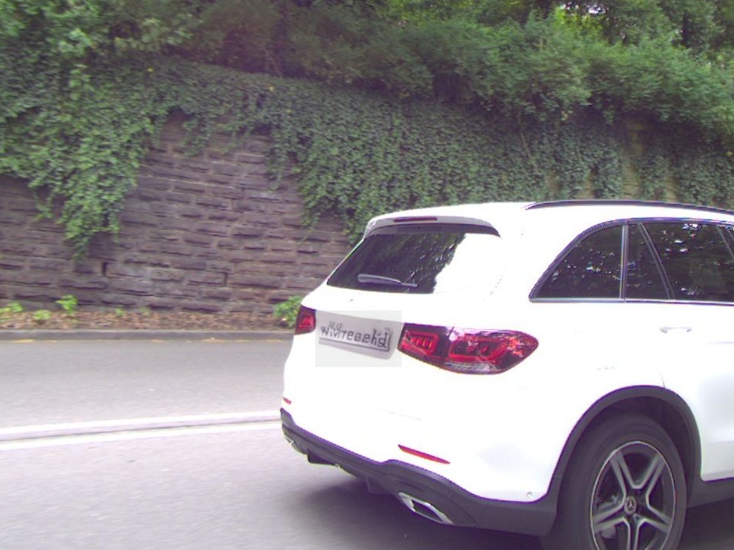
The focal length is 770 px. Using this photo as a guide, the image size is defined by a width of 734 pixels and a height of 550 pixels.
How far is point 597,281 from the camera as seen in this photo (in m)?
3.35

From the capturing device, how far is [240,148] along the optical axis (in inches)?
456

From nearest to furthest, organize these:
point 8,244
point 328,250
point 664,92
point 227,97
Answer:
point 328,250 → point 8,244 → point 227,97 → point 664,92

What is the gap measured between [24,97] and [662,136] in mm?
11864

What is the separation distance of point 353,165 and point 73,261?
460 centimetres

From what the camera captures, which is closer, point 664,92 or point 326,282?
point 326,282

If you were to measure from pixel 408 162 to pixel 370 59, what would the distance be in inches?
68.8

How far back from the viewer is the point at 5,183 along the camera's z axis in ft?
32.5

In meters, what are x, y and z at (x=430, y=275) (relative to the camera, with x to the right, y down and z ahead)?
(0.26, 0.00, 3.26)

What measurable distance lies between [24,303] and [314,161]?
187 inches

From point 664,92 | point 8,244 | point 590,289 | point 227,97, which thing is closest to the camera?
point 590,289

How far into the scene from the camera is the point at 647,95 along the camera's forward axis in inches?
579

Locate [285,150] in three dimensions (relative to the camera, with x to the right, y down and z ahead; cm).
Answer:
(-130, -188, 1189)

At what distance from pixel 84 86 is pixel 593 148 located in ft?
30.3

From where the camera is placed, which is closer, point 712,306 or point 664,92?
point 712,306

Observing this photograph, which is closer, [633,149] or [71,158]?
[71,158]

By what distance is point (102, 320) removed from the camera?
9917mm

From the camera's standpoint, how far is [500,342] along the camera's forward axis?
9.92 ft

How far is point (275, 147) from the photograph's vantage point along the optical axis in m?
11.7

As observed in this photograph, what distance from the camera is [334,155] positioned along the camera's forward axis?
39.7 feet

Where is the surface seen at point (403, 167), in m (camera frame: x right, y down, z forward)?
(0.58, -1.71, 12.71)

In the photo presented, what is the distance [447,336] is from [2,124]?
892cm

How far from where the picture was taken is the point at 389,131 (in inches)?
494
